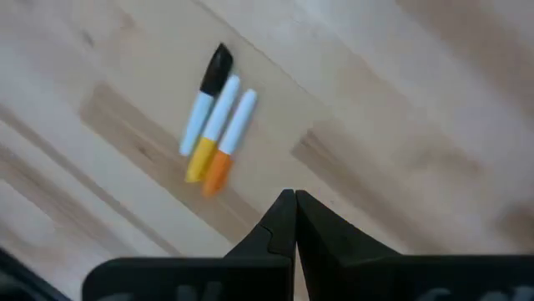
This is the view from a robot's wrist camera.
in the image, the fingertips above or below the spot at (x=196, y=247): above
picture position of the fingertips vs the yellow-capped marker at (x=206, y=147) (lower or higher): lower
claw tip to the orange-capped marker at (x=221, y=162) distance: 109mm
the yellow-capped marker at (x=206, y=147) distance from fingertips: 114mm
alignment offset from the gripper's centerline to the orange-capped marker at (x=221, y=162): left by 46mm, down by 25mm
